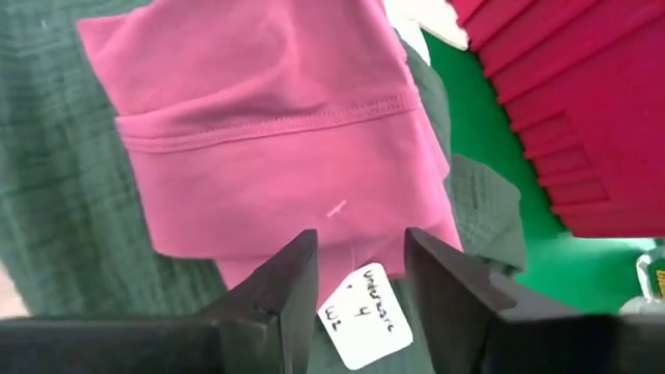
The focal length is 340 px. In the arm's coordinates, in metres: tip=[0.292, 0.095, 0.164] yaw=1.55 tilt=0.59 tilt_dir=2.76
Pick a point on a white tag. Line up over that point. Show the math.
White tag: pixel (363, 318)
Where the gripper would land: (347, 245)
Offset right in the picture ≈ 0.017 m
Offset up in the picture ≈ -0.033 m
Picture right, in the arm's axes = (cos(yaw), sin(yaw)) = (cos(1.55), sin(1.55)) = (0.021, 1.000)
Picture up, in the arm's axes = (-sin(yaw), cos(yaw)) = (-1.000, 0.021)
Move = offset right × picture right + offset up × picture up = 0.017 × (0.021, 1.000) + (-0.033) × (-1.000, 0.021) = (0.033, 0.016) m
New position = tip + move = (0.292, 0.095) + (0.033, 0.016) = (0.325, 0.111) m
Length of the move = √(0.033² + 0.016²) = 0.037 m
Lined up already (within 0.02 m)? 0.037 ≥ 0.02, so no
